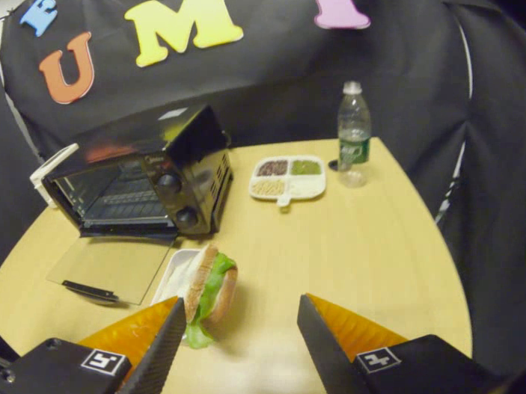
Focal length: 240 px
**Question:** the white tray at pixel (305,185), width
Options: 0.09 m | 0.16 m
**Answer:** 0.16 m

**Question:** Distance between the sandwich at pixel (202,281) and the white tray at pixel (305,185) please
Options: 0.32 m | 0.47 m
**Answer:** 0.32 m

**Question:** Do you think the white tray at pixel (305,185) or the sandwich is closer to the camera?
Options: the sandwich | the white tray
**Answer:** the sandwich

